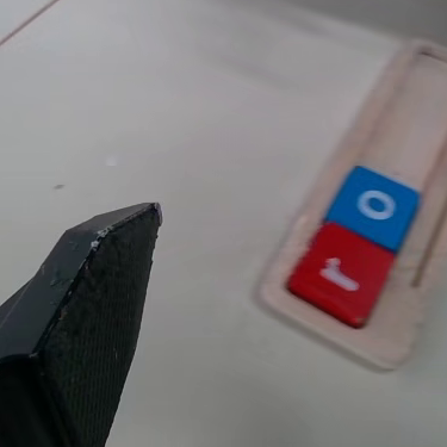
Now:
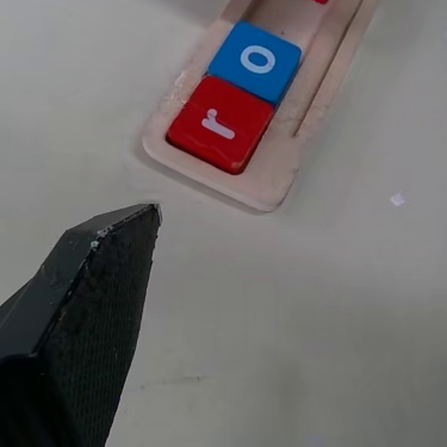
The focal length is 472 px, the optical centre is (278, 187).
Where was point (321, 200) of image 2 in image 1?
[446, 359]
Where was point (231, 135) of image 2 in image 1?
[352, 286]
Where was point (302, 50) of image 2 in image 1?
[419, 194]
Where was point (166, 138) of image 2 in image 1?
[287, 287]
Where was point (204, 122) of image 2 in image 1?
[323, 272]
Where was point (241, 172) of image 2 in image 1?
[363, 326]
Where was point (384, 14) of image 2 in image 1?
out of view
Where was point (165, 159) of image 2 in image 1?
[284, 308]
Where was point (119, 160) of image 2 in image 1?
[239, 307]
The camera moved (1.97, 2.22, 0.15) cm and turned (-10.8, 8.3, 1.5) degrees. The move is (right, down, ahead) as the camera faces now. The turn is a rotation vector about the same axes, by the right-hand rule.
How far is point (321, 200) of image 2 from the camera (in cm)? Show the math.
In image 1: (446, 359)
Lens distortion: small
With the camera's turn undone = (446, 359) rotated by (10.8, -8.3, -1.5) degrees = (369, 256)
Disparity in y = 256 − 200 = 56 px
Pixels from centre = 256 − 187 = 69 px
Depth = (focal length × move down − pixels from centre × move ahead) / disparity = (472 × 2.22 − 69 × 0.15) / 56 = (1047.84 − 10.35) / 56 = 1037.49 / 56 = 18.5 cm
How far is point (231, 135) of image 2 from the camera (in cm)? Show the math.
In image 1: (352, 286)
Lens distortion: small
With the camera's turn undone = (352, 286) rotated by (10.8, -8.3, -1.5) degrees = (283, 194)
Disparity in y = 194 − 135 = 59 px
Pixels from centre = 194 − 187 = 7 px
Depth = (focal length × move down − pixels from centre × move ahead) / disparity = (472 × 2.22 − 7 × 0.15) / 59 = (1047.84 − 1.05) / 59 = 1046.79 / 59 = 17.7 cm
